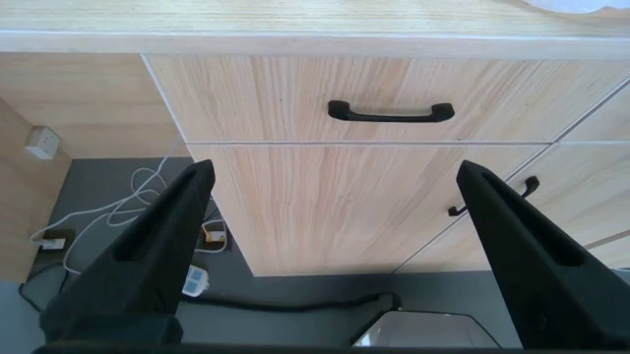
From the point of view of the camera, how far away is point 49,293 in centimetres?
105.5

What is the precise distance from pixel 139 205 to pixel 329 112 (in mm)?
1073

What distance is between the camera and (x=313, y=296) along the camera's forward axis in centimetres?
111.8

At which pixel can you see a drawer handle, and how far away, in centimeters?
(391, 118), 36.2 centimeters

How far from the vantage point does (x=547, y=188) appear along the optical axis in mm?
579

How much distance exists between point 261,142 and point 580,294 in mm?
374

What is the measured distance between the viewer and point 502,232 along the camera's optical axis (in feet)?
0.331

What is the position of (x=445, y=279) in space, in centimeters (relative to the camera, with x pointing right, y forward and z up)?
(47.7, 117.1, -34.7)

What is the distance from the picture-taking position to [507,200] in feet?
0.353

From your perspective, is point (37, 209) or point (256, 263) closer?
point (256, 263)

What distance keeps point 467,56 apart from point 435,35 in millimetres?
45

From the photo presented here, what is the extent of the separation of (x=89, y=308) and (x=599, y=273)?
0.116m

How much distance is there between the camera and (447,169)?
50.1cm

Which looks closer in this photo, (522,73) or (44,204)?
(522,73)

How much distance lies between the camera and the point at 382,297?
113.3cm

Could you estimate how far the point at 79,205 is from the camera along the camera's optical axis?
118.1 centimetres

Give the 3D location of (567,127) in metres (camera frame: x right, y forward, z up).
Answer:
(0.328, 0.417, 0.073)

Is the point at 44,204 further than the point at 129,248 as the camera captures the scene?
Yes
